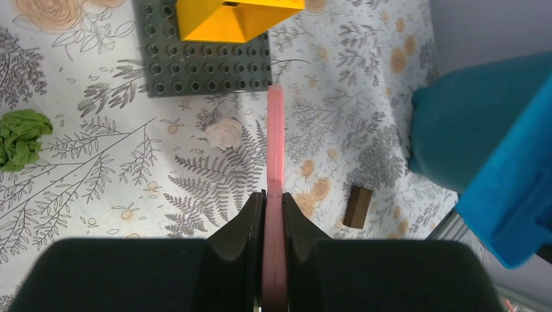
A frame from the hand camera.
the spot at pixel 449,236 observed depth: 60 centimeters
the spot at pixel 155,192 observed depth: 26 centimeters
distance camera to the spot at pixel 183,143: 27 centimeters
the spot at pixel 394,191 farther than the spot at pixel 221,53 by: 20 centimeters
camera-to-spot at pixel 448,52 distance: 52 centimeters
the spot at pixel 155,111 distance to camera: 26 centimeters
